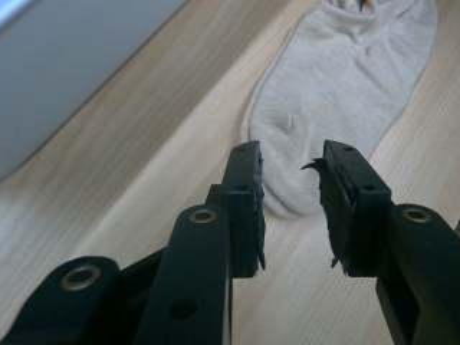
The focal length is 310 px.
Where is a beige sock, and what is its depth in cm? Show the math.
Location: (337, 82)
Opposite edges: (277, 55), (387, 129)
Span in the image = sqrt((387 - 277)^2 + (129 - 55)^2) = 133 px
True span: about 8.5 cm
Distance from the camera = focal length * true span / span in the image = 310 * 8.5 / 133 = 19.8 cm
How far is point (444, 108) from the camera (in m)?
0.217
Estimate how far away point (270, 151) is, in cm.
18.2
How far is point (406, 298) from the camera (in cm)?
7.1
